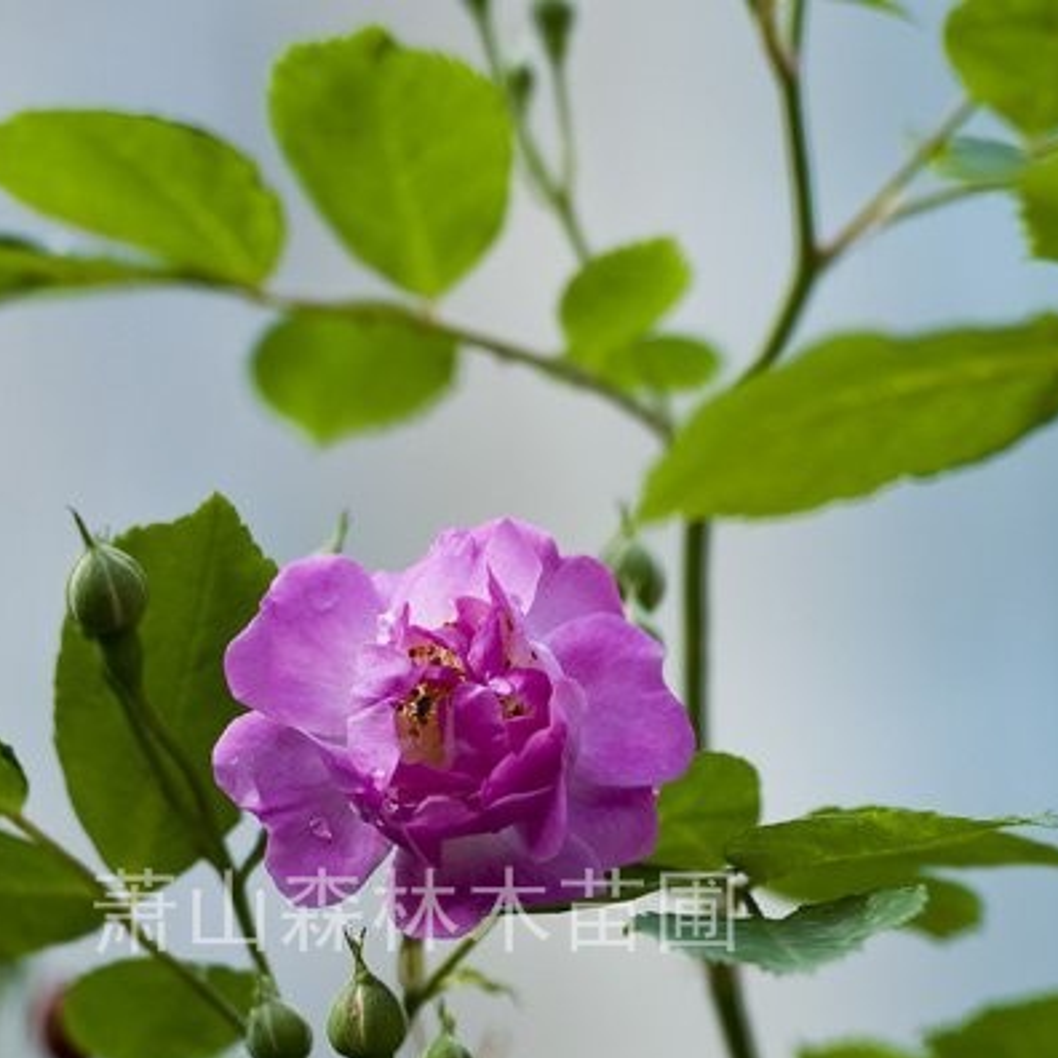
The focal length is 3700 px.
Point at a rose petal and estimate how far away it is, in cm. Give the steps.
Position in the image: (305, 645)
Edge pixels: (273, 717), (345, 559)
Apparent size = √((345 − 273)² + (717 − 559)²) = 174 px
Actual size ≈ 1.4 cm
Depth = focal length × actual size / apparent size = 3700 × 1.4 / 174 = 29.8 cm
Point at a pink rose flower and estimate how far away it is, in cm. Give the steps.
Position in the image: (450, 730)
Edge pixels: (225, 730), (685, 725)
Apparent size = √((685 − 225)² + (730 − 725)²) = 460 px
Actual size ≈ 3.6 cm
Depth = focal length × actual size / apparent size = 3700 × 3.6 / 460 = 29.0 cm
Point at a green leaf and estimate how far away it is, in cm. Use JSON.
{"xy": [866, 418], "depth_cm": 32.9}
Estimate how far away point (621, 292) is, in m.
0.36
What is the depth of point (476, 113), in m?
0.35
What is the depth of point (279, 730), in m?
0.29
